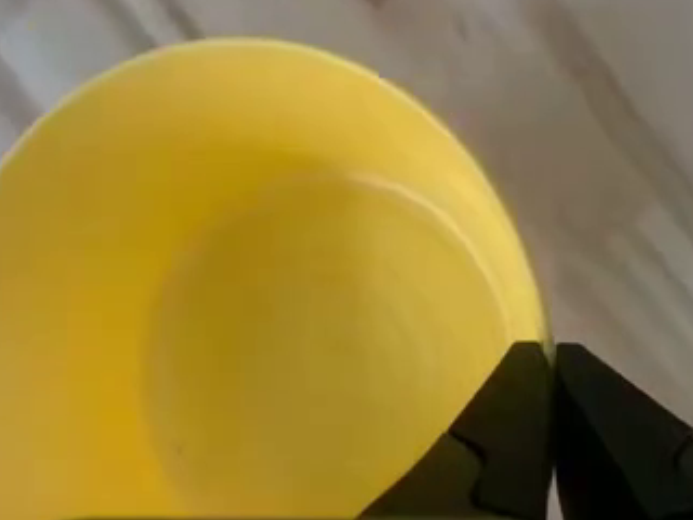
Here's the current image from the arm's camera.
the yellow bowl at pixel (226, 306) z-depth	16.7 cm
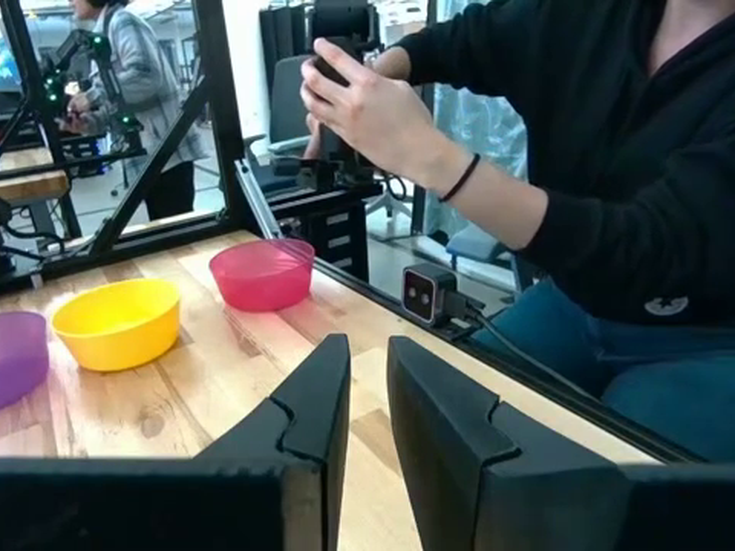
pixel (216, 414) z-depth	36.4 cm
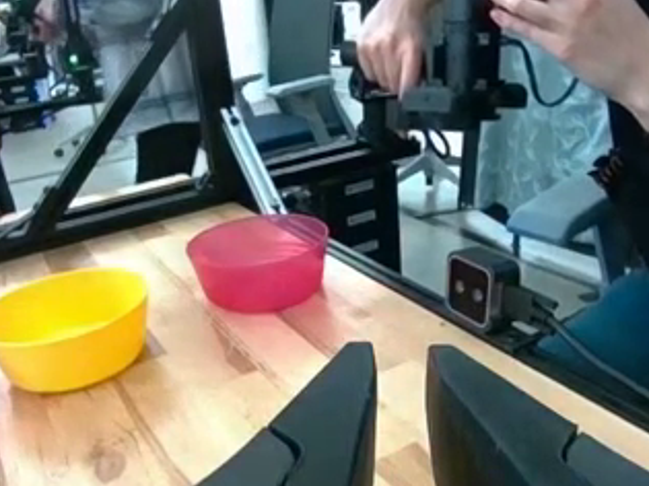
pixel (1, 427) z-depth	41.5 cm
